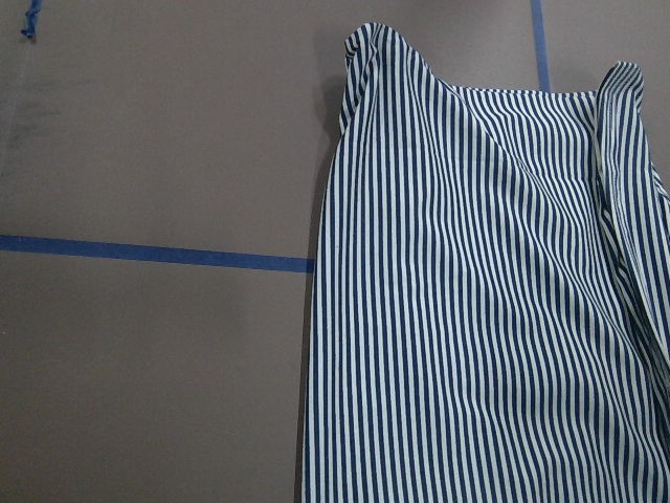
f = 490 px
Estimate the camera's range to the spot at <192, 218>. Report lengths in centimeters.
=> 33
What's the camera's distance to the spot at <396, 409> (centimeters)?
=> 31
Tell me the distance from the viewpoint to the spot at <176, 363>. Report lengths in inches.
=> 12
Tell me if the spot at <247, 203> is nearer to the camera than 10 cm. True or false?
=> False.
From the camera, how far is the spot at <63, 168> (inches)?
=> 13
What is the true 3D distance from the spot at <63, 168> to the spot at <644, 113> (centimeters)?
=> 46
